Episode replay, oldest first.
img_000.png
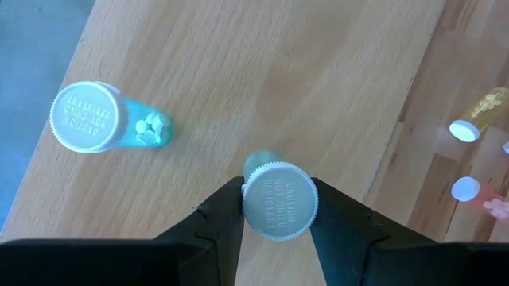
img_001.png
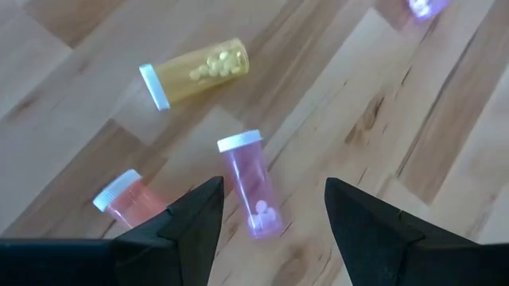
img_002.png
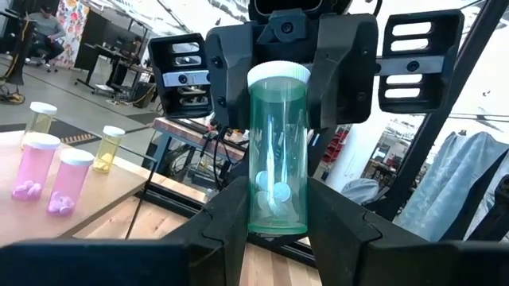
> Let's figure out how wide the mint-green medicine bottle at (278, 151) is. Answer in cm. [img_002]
2.4 cm.
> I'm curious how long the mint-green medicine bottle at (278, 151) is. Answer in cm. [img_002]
7.0 cm.
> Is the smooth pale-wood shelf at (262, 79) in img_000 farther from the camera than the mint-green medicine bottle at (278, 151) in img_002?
Yes.
